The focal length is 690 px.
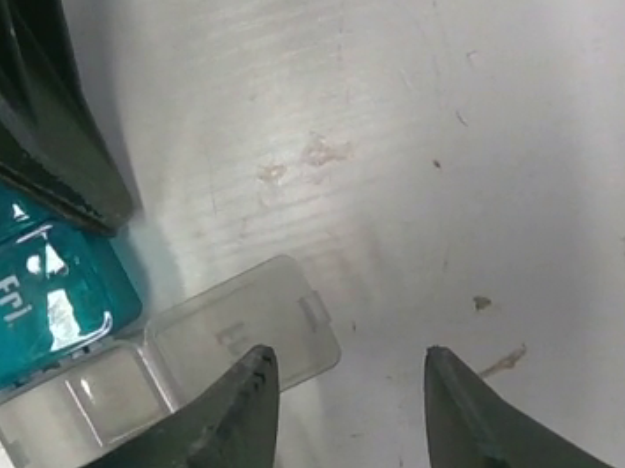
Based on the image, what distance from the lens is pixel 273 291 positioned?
0.171 m

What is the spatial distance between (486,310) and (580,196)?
3.5 centimetres

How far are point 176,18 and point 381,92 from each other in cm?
5.2

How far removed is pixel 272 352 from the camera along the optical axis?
142mm

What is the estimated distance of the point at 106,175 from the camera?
0.532 ft

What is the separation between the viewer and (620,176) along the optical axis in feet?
0.524

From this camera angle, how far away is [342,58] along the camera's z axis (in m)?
0.166

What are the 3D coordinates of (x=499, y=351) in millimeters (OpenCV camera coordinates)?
(46, 29, 165)

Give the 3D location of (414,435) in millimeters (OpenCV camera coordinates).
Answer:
(26, 51, 169)

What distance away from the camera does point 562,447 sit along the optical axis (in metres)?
0.087

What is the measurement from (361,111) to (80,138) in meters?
0.064

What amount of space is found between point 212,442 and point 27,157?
0.232 feet

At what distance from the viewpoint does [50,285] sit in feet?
0.503

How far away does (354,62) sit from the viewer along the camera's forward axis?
166mm

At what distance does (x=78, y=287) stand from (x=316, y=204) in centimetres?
5.8

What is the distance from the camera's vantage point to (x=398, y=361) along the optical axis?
169 millimetres

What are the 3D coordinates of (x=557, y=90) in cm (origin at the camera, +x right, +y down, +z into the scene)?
(5.8, -3.4, 16.0)

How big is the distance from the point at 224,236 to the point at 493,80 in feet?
0.247
